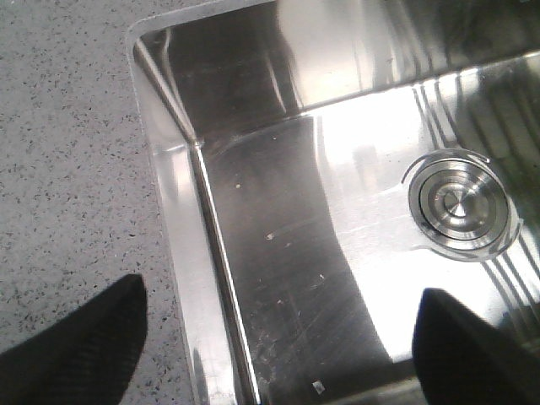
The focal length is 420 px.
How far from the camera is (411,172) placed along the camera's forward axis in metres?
0.489

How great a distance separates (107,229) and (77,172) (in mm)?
48

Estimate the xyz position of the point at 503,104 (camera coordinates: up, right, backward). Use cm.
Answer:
(9.9, 30.2, -51.0)

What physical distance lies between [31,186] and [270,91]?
0.854ft

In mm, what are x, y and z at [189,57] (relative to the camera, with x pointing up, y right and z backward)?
(113, -61, -369)

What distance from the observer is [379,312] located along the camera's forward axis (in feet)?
1.447

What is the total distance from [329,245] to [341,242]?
1.4 centimetres

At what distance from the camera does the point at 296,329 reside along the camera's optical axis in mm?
438

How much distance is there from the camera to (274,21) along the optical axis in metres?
0.357

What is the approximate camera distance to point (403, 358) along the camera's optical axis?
1.405 feet

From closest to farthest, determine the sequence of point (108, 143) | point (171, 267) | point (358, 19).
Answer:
point (171, 267) → point (108, 143) → point (358, 19)

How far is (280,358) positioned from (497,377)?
0.384m

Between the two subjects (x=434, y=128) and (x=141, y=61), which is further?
(x=434, y=128)

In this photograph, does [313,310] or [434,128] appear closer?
[313,310]

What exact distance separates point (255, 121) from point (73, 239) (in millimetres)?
281

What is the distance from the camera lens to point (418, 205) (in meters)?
0.477

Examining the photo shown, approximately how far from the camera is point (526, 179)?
48.3 centimetres

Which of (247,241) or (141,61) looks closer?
(141,61)

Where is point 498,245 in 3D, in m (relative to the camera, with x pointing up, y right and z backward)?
(-0.067, 0.267, -0.461)

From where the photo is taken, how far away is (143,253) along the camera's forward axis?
264mm

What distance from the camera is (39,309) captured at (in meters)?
0.255

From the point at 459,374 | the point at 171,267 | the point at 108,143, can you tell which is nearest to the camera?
the point at 459,374

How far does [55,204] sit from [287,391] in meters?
0.295
